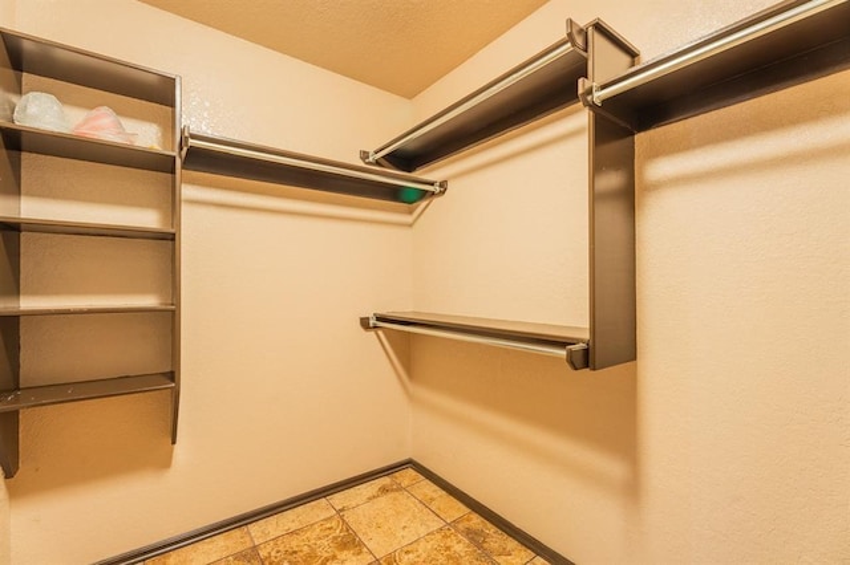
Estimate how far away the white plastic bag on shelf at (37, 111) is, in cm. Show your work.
Edge pixels: (12, 114), (69, 125)
True span ≈ 18.2 cm
Span in the image = √((69 − 12)² + (125 − 114)²) = 58 px
Focal length ≈ 370 px
Distance from the camera = focal length × true span ÷ span in the image = 370 × 18.2 ÷ 58 = 116.1 cm
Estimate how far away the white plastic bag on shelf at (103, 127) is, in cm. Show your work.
Edge pixels: (72, 128), (135, 139)
True span ≈ 21.3 cm
Span in the image = √((135 − 72)² + (139 − 128)²) = 64 px
Distance from the camera = focal length × true span ÷ span in the image = 370 × 21.3 ÷ 64 = 123.1 cm
